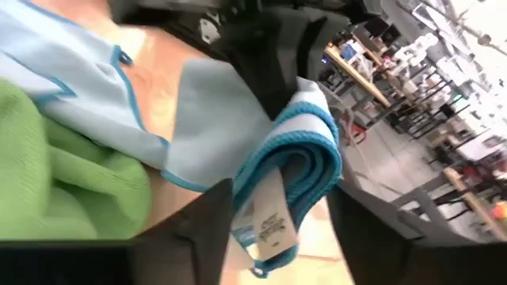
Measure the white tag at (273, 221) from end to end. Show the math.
Actual size ≈ 3.1 cm
Opposite edges: (266, 175), (278, 254)
Apparent size = √((278 − 266)² + (254 − 175)²) = 80 px
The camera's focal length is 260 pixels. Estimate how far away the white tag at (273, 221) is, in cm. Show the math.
Depth = focal length × actual size ÷ apparent size = 260 × 3.1 ÷ 80 = 10.1 cm
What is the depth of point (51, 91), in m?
0.175
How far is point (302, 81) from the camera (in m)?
0.153
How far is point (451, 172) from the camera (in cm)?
220.8
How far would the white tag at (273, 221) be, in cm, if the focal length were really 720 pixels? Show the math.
Depth = focal length × actual size ÷ apparent size = 720 × 3.1 ÷ 80 = 27.9 cm
